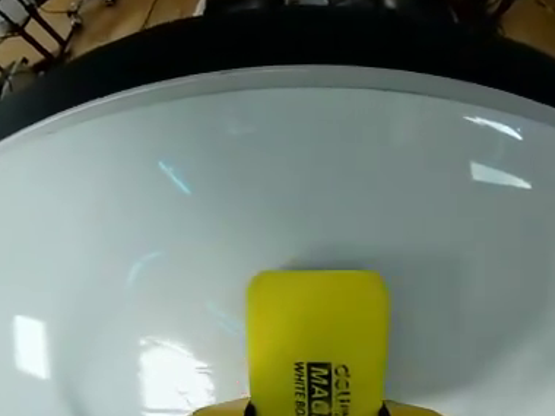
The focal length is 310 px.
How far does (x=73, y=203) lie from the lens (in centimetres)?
15.8

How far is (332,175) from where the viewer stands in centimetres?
13.7

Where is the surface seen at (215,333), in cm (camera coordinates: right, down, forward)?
(-2.9, 5.4, 12.6)

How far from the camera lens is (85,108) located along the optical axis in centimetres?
17.7

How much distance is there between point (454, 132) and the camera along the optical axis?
13.5cm

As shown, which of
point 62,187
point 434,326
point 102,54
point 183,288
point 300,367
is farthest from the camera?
point 102,54

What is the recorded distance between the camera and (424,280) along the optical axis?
0.391 ft

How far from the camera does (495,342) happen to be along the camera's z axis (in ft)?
0.347

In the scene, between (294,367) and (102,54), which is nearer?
(294,367)

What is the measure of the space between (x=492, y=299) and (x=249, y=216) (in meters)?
0.119

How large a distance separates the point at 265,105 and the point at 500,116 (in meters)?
0.128

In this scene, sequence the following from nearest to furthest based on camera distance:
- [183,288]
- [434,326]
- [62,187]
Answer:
[434,326]
[183,288]
[62,187]

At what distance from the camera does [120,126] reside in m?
0.165

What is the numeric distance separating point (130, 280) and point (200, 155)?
0.071 metres

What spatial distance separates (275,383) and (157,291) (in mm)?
78

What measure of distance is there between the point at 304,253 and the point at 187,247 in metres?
0.054

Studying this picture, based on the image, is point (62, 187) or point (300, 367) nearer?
point (300, 367)

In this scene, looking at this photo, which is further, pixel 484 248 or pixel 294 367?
pixel 484 248

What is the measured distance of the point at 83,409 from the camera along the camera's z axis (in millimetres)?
125

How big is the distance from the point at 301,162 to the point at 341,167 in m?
0.018

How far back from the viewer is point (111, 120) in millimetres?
168

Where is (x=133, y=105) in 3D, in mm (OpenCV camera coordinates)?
(-88, -66, 168)

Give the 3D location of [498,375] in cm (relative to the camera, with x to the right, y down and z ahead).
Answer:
(10.4, 7.5, 10.1)
